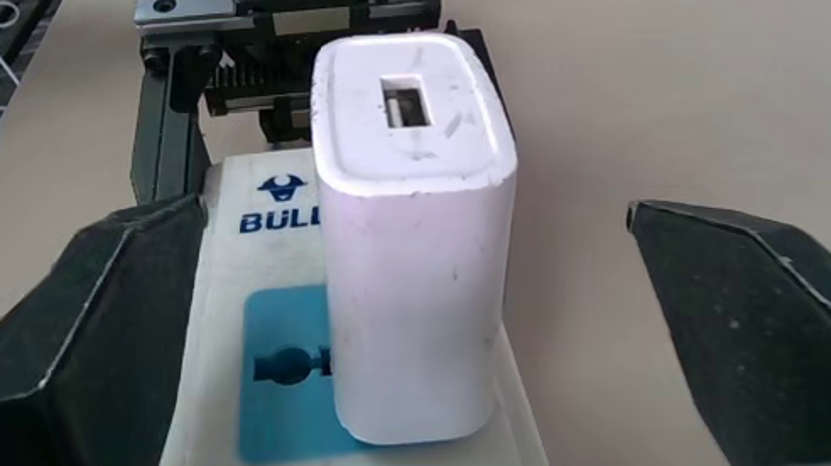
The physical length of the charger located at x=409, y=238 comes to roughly 2.4 in.
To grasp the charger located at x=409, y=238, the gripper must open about 0.9 in.
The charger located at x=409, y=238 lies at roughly 3.2 in from the camera.
